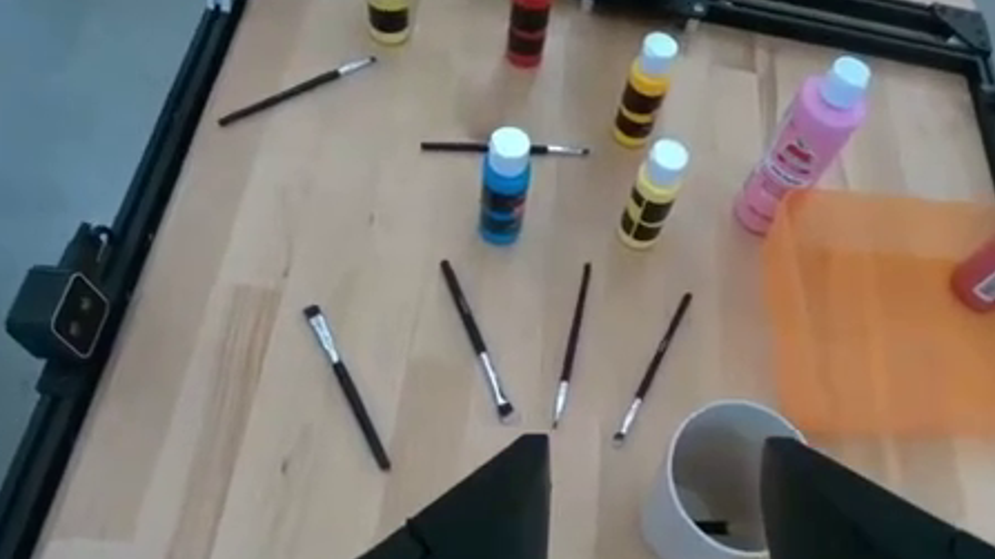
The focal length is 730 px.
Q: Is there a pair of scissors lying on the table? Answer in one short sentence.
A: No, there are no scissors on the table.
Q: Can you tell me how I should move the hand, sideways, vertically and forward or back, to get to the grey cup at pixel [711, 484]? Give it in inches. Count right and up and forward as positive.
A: 2.6, -7.9, 12.7
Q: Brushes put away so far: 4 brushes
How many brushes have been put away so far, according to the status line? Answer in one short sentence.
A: So far, 4 brushes have been put away.
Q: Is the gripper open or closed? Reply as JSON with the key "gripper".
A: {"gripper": "open"}
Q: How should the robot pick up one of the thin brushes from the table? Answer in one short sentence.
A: Grip it gently across the middle of its dark handle, keeping clear of the bristles.
